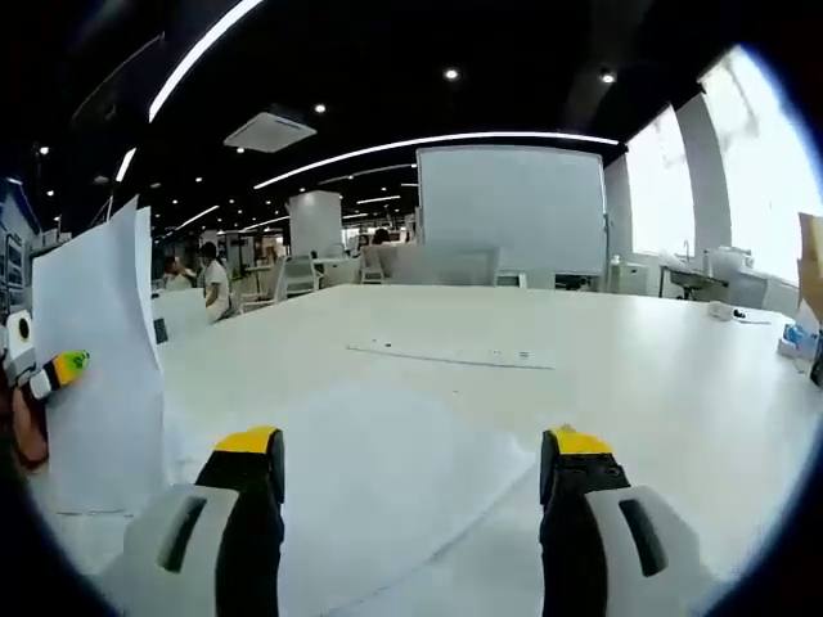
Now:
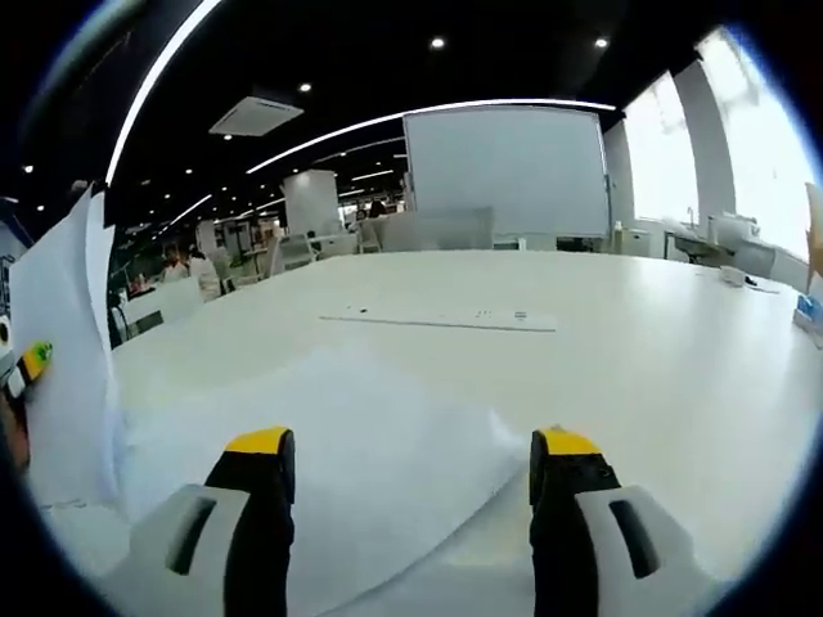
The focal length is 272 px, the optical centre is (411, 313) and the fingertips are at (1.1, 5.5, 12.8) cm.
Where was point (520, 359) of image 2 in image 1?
[526, 392]
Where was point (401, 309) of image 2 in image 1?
[417, 344]
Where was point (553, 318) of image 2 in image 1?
[555, 355]
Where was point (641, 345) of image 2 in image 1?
[637, 378]
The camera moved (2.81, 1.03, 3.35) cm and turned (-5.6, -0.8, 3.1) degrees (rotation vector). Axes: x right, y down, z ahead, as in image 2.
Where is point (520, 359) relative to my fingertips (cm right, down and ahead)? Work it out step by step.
Match in image 1: (526, 392)
Lens distortion: too large to triangulate
Depth ≈ 21.6 cm
Right of the camera ≈ 9.2 cm
Down from the camera ≈ 3.9 cm
From the fingertips = (right, down, depth) - fingertips = (9.2, 3.9, 21.6) - (1.1, 5.5, 12.8) = (8.1, -1.6, 8.8) cm
Is that point where the fingertips would close? no
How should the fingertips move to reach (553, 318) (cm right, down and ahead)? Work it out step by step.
Match in image 1: (555, 355)
Lens distortion: too large to triangulate
Depth ≈ 28.6 cm
Right of the camera ≈ 16.5 cm
Down from the camera ≈ 0.6 cm
From the fingertips = (right, down, depth) - fingertips = (16.5, 0.6, 28.6) - (1.1, 5.5, 12.8) = (15.4, -4.9, 15.8) cm
Is that point where the fingertips would close? no
